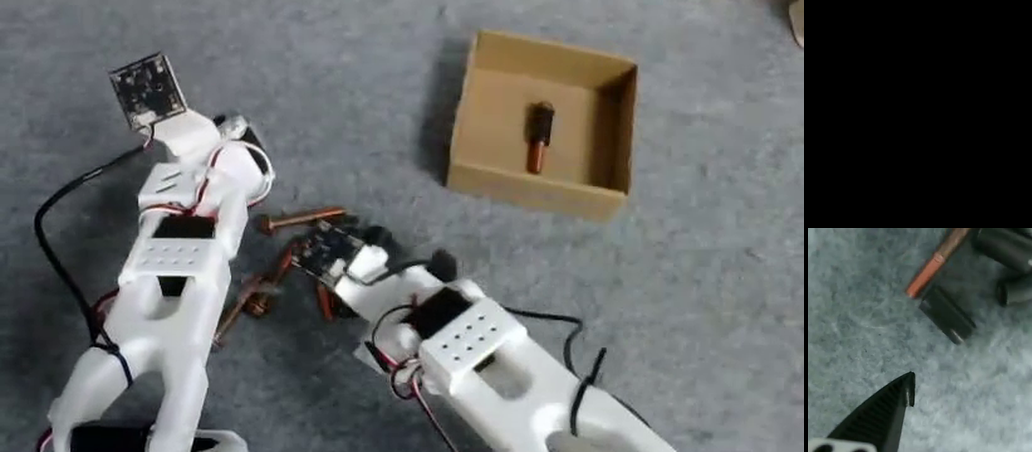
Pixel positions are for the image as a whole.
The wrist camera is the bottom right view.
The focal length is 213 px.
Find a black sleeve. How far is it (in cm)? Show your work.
Position in the image: (947, 315)
Edge pixels: (926, 293), (968, 336)
Size in the image = √((968 − 926)² + (336 − 293)²) = 60 px
True size ≈ 3.6 cm
Distance = focal length × true size / size in the image = 213 × 3.6 / 60 = 12.8 cm
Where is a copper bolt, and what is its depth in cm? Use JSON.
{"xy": [937, 258], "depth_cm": 12.4}
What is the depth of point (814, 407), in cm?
14.1
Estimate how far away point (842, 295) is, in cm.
13.3
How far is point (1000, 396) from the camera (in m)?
0.15
